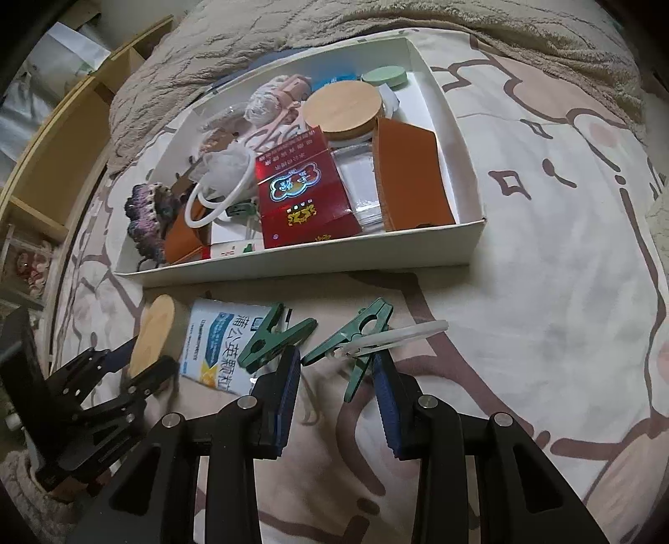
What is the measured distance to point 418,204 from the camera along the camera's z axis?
0.466ft

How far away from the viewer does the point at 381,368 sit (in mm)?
102

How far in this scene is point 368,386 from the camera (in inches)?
5.41

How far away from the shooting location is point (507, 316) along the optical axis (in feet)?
0.41

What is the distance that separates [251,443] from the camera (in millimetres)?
64

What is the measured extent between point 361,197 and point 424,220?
0.05 meters

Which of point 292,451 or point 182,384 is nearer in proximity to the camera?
point 292,451

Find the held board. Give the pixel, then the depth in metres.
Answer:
(155, 331), 0.181 metres

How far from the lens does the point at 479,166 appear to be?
0.501 ft

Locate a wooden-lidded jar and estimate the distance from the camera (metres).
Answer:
[343,109], 0.168 metres

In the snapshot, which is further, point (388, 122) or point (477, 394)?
point (388, 122)

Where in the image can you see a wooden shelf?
(63, 138)

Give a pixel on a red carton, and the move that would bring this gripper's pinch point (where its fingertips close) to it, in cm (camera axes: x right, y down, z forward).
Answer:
[301, 197], offset (-2.2, -9.0, 1.5)

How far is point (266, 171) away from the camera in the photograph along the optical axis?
0.16 metres

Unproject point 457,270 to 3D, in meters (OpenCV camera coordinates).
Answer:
(0.071, -0.010, 0.141)

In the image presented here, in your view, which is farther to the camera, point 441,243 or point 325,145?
point 325,145

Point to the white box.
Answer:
(335, 260)

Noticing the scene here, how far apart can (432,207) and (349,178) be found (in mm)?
68

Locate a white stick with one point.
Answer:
[402, 335]

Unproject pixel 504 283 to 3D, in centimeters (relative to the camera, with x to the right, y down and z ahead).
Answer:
(9.8, -0.3, 12.9)

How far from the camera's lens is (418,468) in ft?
0.37

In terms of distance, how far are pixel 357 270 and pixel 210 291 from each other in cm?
12.3

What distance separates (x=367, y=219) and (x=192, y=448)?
0.15 metres
